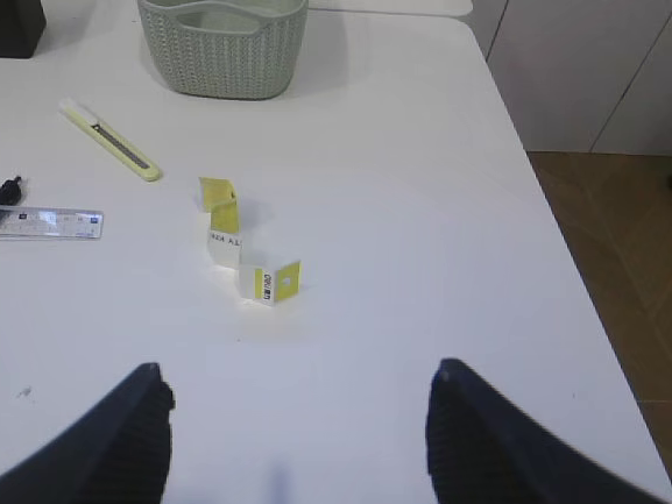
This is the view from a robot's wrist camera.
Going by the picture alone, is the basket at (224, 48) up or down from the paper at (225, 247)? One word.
up
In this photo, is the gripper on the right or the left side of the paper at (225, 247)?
right
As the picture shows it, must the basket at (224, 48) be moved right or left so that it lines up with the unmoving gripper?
right
